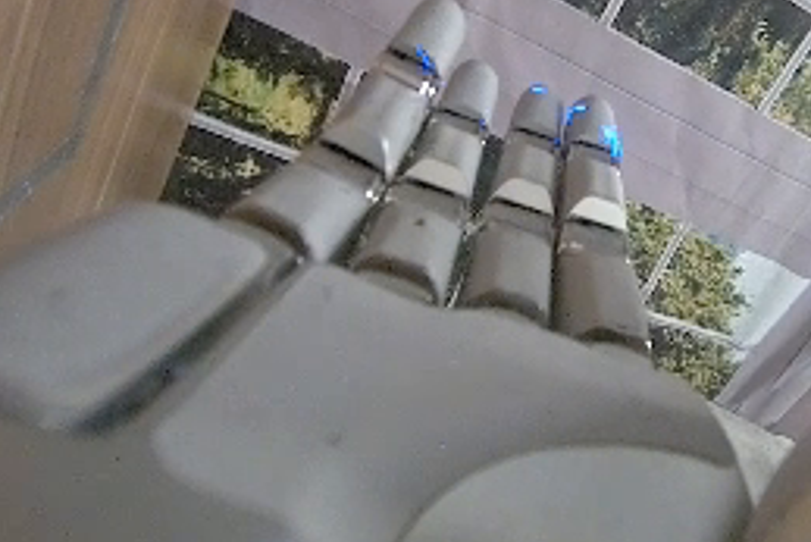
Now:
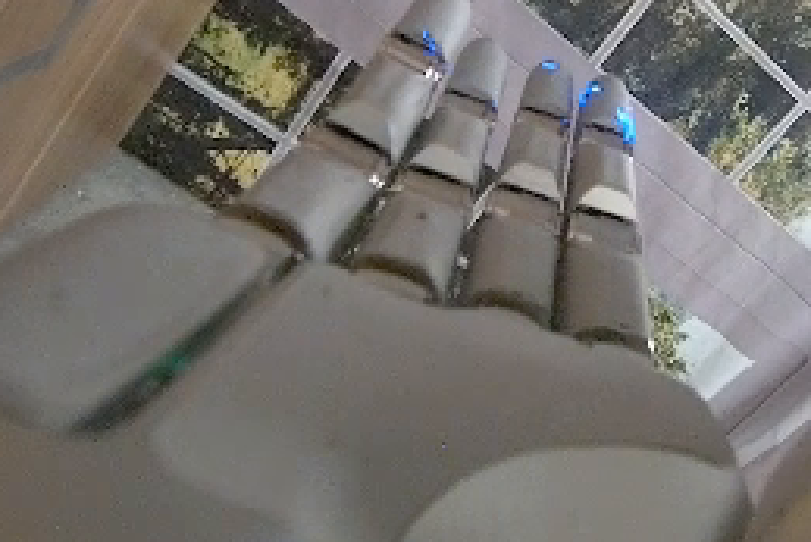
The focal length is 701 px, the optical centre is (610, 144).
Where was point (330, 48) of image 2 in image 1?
[340, 66]
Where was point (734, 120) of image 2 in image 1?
[754, 51]
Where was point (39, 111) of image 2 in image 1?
[76, 197]
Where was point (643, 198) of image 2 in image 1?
[676, 147]
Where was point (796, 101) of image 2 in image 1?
out of view
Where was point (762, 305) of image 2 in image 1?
out of view
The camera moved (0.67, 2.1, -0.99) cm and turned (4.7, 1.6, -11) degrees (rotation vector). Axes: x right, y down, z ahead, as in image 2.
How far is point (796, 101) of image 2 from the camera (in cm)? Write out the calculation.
In image 1: out of view, so can't triangulate
Estimated depth ~ 73.0 cm
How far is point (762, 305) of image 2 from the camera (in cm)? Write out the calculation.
In image 1: out of view, so can't triangulate
Estimated depth ~ 83.0 cm
